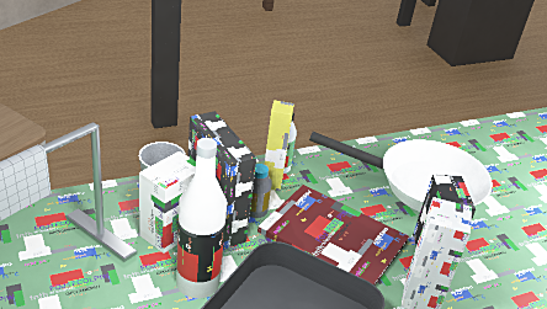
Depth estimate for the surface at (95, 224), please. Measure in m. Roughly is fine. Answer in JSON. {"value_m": 1.3}
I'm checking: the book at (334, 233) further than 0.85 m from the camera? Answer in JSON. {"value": true}
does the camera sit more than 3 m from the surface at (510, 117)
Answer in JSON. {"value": false}
